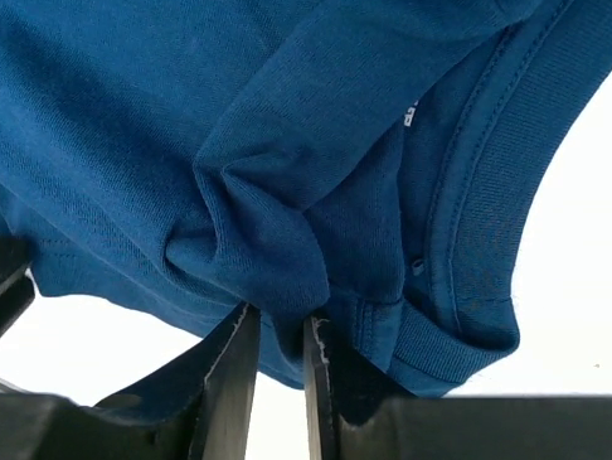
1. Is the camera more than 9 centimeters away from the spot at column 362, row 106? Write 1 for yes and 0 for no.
1
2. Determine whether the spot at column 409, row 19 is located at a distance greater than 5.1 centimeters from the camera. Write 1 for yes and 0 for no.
1
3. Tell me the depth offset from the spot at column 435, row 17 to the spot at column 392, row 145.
About 2.9 centimeters further away.
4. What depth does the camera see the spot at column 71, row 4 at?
I'd estimate 14.2 centimeters.
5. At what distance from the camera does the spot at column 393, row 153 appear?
Approximately 14.1 centimeters.
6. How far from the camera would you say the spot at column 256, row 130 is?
13.3 centimeters.
